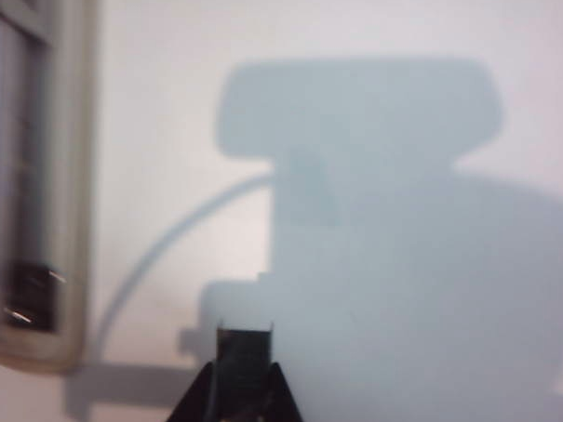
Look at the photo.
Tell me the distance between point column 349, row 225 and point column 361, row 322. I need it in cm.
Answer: roughly 3.0 centimetres
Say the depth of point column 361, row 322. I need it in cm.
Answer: It's 13.0 centimetres away.
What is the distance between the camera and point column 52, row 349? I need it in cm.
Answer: Roughly 13.5 centimetres from the viewpoint.
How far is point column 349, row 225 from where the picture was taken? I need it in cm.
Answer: Depth: 12.7 centimetres.
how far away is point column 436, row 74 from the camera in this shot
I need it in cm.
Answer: Roughly 11.9 centimetres.
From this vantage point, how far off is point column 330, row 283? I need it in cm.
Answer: The depth is 13.0 centimetres.
